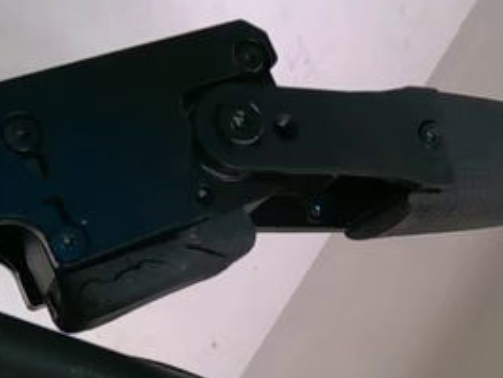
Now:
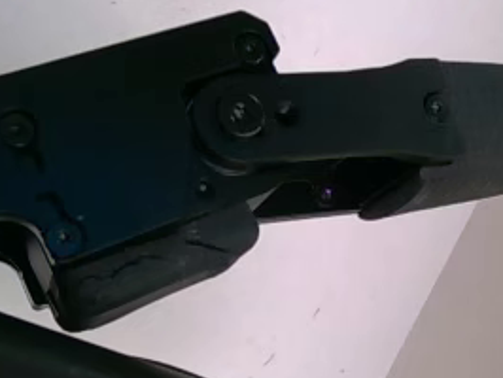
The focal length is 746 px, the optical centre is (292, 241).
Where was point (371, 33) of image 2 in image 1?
out of view
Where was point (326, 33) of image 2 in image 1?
out of view
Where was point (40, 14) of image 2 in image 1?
out of view
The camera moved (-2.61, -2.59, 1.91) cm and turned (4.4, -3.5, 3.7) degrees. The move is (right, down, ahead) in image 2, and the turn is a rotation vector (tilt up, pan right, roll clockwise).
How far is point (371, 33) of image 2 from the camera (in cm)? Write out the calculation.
Match in image 1: out of view, so can't triangulate
Estimated depth ≈ 39.9 cm
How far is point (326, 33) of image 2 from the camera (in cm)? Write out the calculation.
Match in image 1: out of view, so can't triangulate
Estimated depth ≈ 37.0 cm
